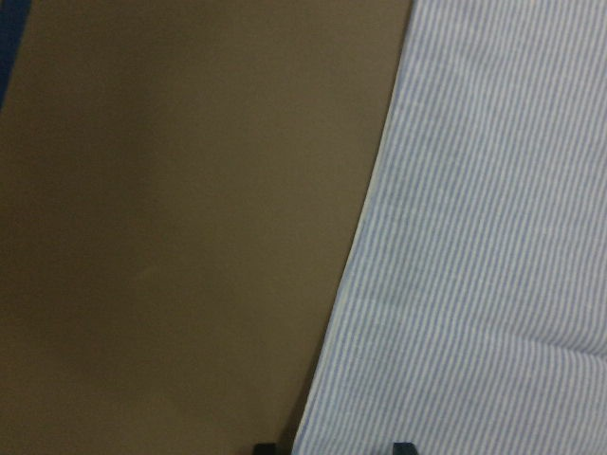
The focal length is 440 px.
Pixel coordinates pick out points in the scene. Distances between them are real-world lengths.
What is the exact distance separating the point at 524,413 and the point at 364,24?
15.0 cm

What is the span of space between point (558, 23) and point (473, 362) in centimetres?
12.7

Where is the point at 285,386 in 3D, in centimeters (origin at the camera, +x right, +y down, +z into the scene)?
(-0.7, 5.5, 15.4)

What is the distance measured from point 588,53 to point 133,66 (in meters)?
0.164

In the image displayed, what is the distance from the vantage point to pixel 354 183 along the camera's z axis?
15.7 cm

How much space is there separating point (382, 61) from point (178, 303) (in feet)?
0.368

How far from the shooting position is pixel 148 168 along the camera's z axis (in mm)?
153

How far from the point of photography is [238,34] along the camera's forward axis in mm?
156

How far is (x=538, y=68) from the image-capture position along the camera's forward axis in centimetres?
16.1

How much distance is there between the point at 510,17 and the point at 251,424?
0.565ft

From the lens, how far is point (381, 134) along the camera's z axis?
0.518 feet

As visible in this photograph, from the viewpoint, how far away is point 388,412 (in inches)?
6.07

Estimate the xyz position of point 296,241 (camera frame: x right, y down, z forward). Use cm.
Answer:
(-0.3, 0.4, 15.5)

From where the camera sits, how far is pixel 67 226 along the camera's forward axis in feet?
0.496

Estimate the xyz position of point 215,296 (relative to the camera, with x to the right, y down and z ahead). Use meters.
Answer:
(-0.031, 0.023, 0.153)

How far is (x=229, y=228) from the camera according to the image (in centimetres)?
15.4

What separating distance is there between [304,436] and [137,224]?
0.094m

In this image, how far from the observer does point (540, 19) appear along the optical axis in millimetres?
161
